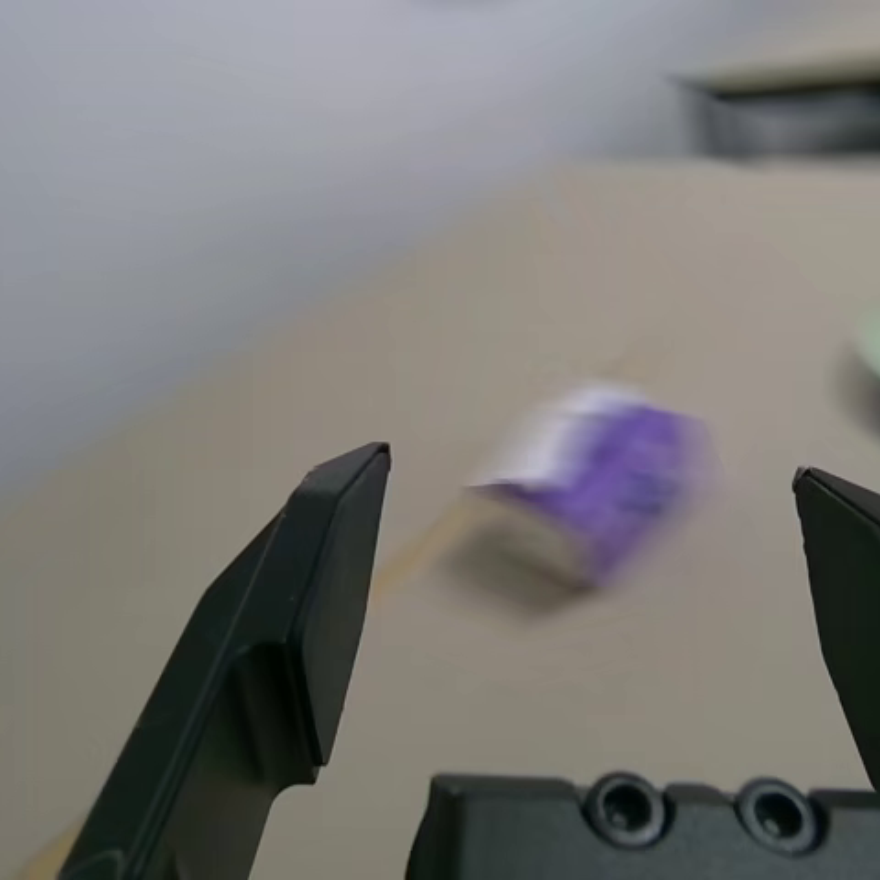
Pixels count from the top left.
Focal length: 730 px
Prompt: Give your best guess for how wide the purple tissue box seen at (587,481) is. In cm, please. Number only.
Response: 13.4

